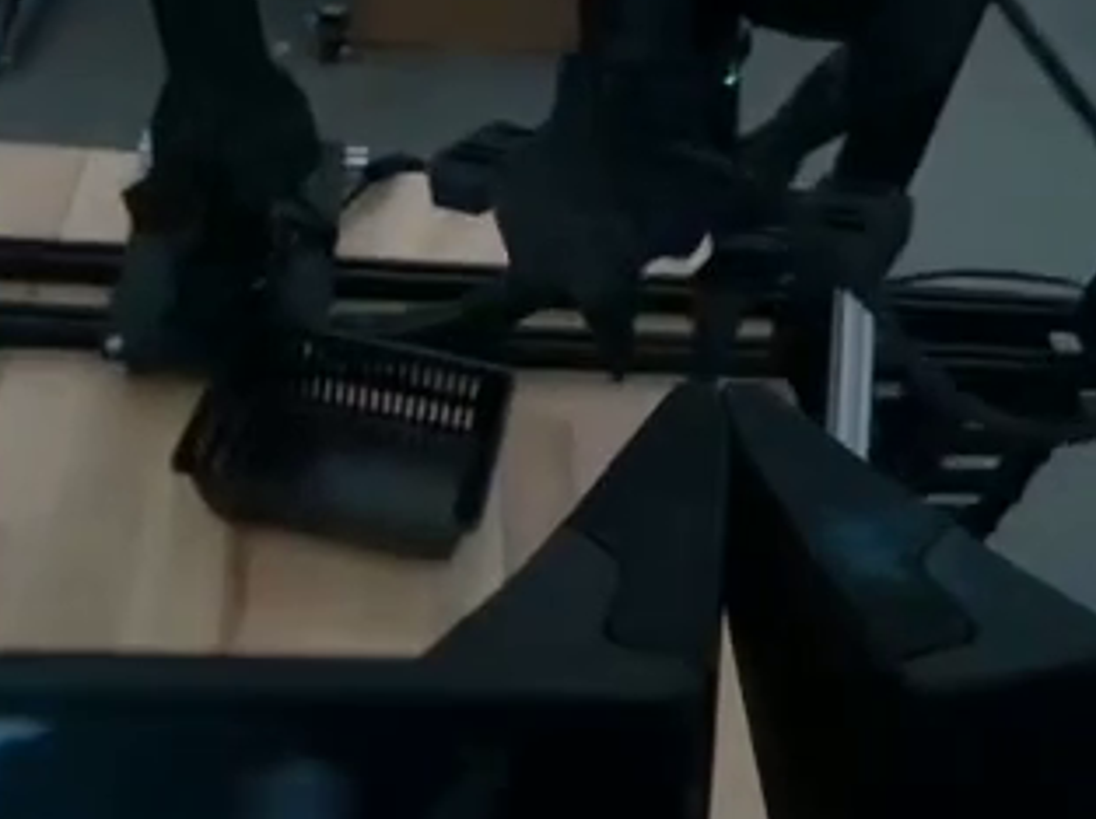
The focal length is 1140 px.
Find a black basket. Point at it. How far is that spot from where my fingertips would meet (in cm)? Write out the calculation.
Where the fingertips would meet: at (732, 447), depth ≈ 11.0 cm
Black basket: at (344, 435), depth ≈ 64.7 cm
Forward = object depth − fingertip depth = 64.7 − 11.0 = 53.7 cm
Right of the fingertips ≈ -17.1 cm
Down from the fingertips ≈ 8.7 cm
Straight-line distance = √(forward² + right² + down²) = √(53.7² + (-17.1)² + 8.7²) = 57.0 cm
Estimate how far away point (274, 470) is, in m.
0.620
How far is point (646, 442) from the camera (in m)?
0.091
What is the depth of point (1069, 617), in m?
0.064
